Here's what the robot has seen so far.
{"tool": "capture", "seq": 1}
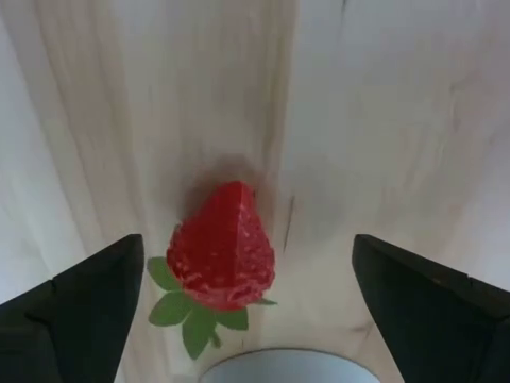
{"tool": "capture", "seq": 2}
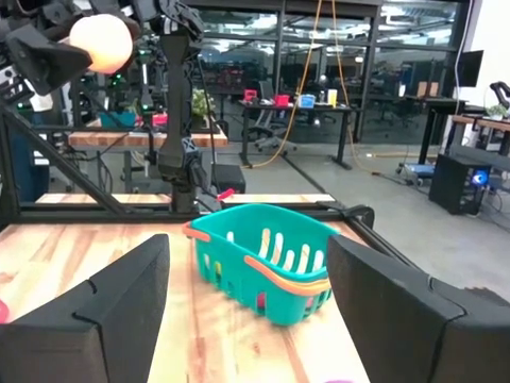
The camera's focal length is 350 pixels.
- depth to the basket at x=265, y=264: 44 cm.
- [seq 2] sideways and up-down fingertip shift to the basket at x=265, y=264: Right 4 cm and down 19 cm.
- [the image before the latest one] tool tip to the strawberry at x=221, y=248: 2 cm.
